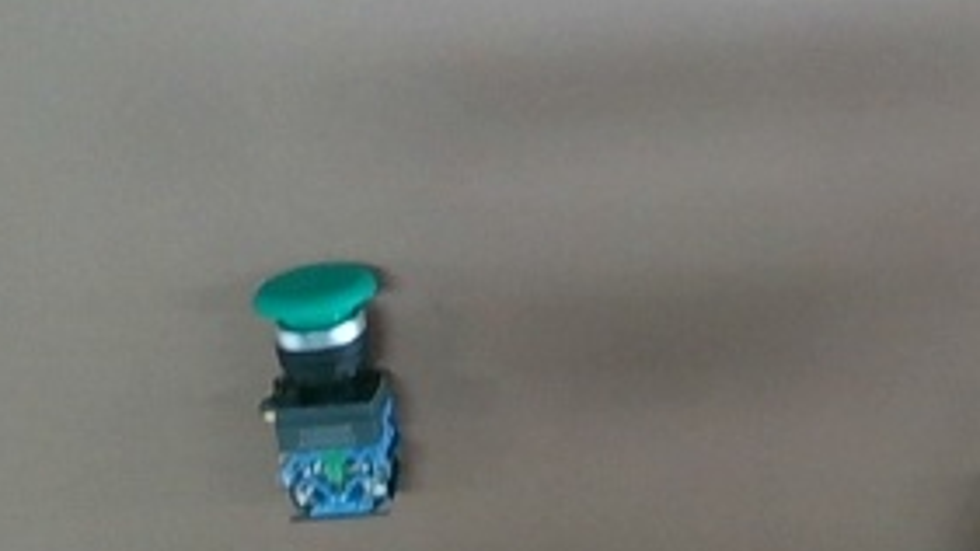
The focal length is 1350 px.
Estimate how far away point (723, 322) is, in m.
0.45
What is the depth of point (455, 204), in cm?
44.2
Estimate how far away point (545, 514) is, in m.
0.47
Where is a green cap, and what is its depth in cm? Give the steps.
Position in the image: (315, 298)
Edge pixels: (255, 306), (379, 289)
Size in pixels = √((379 − 255)² + (306 − 289)²) = 125 px
True size ≈ 3.8 cm
Depth = focal length × true size / size in pixels = 1350 × 3.8 / 125 = 41.0 cm
